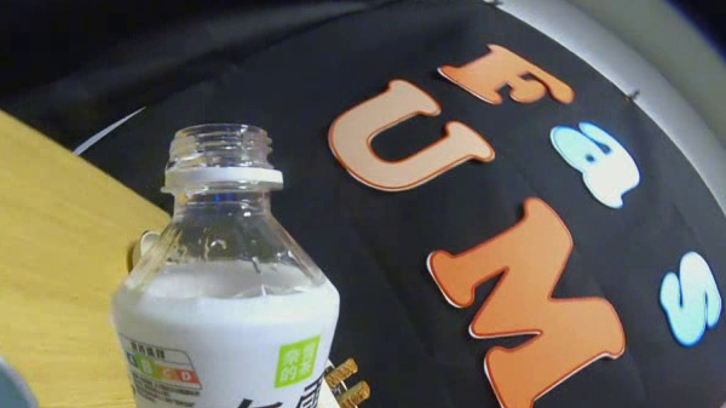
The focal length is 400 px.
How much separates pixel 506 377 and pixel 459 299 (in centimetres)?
16.8

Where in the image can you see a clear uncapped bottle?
(226, 367)

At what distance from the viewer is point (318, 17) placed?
1.030 m

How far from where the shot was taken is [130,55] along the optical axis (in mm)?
786

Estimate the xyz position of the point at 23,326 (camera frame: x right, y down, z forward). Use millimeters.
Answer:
(-276, 101, 224)

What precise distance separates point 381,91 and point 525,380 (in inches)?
28.90

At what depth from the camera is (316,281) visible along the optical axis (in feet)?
0.283

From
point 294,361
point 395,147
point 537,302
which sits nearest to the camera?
point 294,361

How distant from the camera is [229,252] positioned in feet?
0.265

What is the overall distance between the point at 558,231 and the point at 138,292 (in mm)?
761

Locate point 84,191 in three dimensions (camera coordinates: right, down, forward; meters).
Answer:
(-0.400, -0.045, 0.487)

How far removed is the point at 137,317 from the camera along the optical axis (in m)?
0.066

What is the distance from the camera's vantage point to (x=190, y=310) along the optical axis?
6.7 cm

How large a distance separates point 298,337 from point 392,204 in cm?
67.8

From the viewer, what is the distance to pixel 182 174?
8.4 cm

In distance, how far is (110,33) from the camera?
2.364ft

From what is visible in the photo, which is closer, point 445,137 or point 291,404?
point 291,404

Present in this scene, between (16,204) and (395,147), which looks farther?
(395,147)
